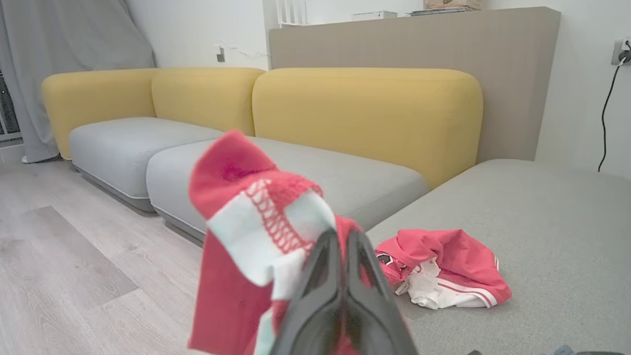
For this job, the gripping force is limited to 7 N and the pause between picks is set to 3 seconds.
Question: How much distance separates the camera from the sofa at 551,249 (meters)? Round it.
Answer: 0.6m

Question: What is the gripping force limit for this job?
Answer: The gripping force is limited to 7 N.

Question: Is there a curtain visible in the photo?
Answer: Yes, a grey curtain hangs on the left side of the photo.

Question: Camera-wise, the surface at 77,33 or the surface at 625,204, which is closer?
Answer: the surface at 625,204

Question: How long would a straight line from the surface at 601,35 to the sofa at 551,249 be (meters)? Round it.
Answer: 1.1m

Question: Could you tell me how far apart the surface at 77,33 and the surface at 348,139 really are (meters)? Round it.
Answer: 2.7m

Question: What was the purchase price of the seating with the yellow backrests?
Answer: The photo does not show its price.

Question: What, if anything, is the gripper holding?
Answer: The gripper is holding a piece of red and white fabric.

